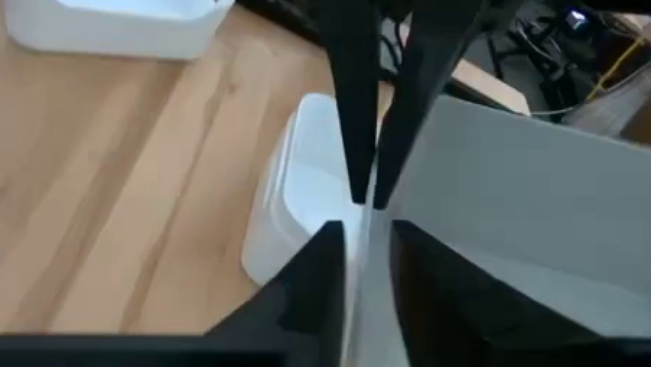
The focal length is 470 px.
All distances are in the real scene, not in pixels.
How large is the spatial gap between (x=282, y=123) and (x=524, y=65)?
10.515 ft

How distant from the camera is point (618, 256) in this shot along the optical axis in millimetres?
241

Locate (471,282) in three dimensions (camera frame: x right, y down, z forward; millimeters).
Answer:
(23, 15, 74)

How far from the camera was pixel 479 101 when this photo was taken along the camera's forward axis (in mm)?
724

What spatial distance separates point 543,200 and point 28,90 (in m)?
0.39

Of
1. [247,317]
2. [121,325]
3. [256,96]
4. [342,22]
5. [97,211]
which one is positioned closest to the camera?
[247,317]

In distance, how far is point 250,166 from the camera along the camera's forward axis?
1.454 feet

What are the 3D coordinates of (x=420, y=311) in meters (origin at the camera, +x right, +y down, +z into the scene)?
(0.017, 0.022, 0.083)

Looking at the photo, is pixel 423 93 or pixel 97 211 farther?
pixel 97 211

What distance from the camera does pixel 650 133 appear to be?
3190mm

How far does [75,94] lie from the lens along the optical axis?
39.4cm

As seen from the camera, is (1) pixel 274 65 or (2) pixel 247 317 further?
(1) pixel 274 65

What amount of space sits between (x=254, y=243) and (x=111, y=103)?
18.5 centimetres

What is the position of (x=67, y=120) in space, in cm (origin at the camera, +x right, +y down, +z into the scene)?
(-21.2, -5.2, 37.7)

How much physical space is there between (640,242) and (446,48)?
0.17 metres

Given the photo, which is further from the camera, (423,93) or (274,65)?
(274,65)

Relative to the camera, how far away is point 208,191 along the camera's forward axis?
405mm

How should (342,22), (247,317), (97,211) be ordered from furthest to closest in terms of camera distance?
(97,211)
(342,22)
(247,317)

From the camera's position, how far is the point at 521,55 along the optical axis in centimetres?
332.2

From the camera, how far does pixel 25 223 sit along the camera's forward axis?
0.32 m

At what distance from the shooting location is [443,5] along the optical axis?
0.13m

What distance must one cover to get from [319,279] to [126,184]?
1.103ft

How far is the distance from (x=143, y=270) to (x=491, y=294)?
314mm
